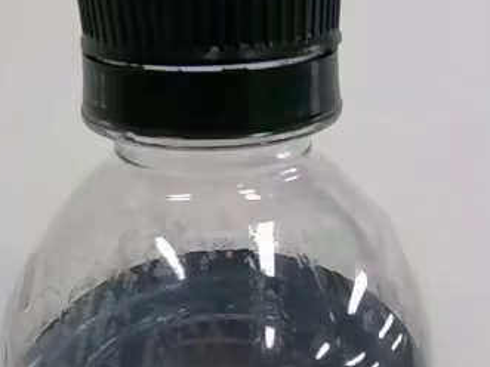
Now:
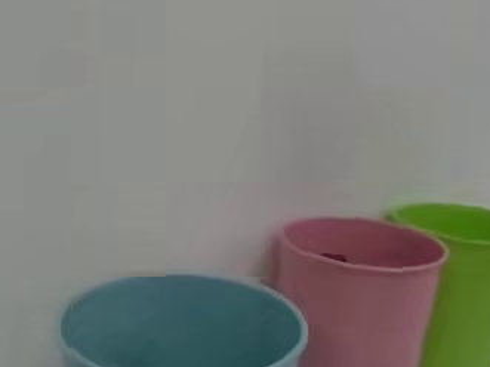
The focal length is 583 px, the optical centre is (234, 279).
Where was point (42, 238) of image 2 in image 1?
out of view
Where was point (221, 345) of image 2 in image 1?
out of view
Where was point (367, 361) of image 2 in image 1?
out of view
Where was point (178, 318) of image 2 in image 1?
out of view
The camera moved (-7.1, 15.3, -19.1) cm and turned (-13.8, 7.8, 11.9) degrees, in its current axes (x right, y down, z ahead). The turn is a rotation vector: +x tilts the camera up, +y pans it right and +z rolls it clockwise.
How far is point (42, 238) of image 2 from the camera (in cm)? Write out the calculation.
Same point in image 1: out of view, so can't triangulate
Depth ≈ 47.9 cm
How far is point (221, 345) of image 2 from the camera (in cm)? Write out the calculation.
Same point in image 1: out of view, so can't triangulate
Depth ≈ 45.0 cm
